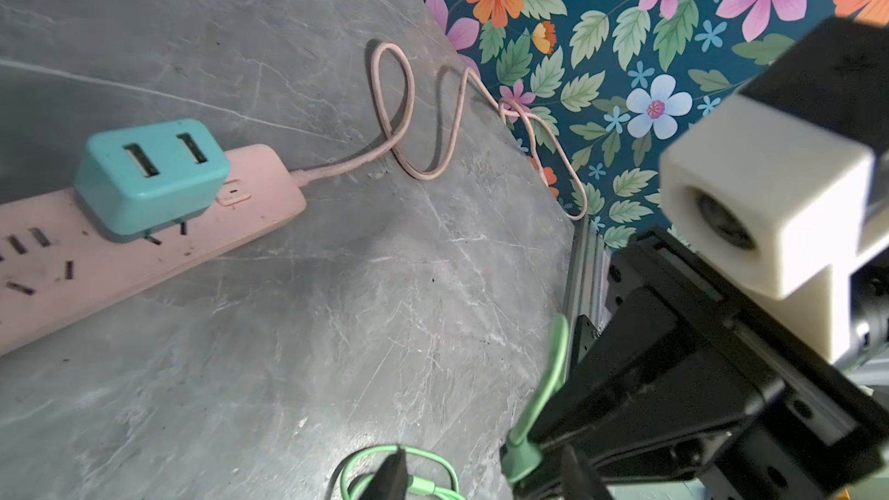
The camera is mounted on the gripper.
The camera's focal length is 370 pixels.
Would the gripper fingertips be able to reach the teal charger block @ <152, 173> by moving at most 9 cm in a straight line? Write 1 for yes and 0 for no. 0
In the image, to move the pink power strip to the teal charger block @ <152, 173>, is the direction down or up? Up
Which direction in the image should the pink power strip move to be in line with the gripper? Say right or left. Right
